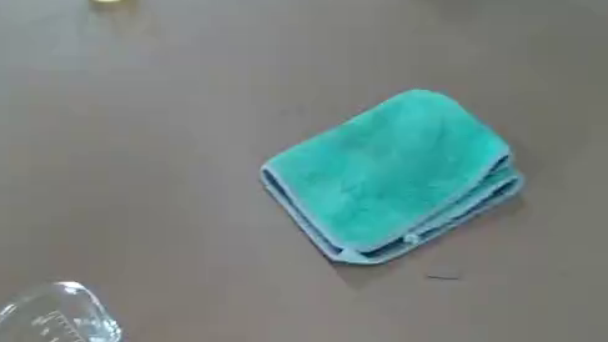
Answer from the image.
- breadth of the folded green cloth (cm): 14.7
